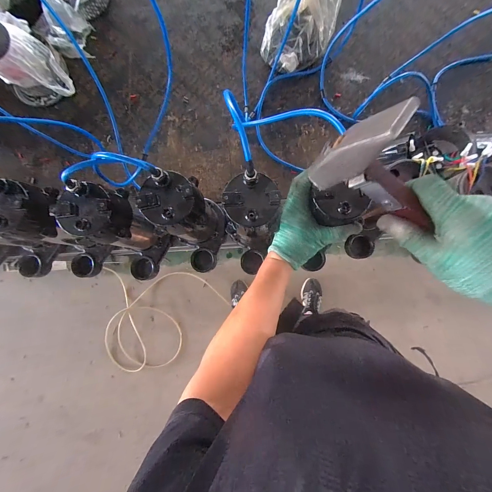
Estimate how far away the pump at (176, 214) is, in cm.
47.5
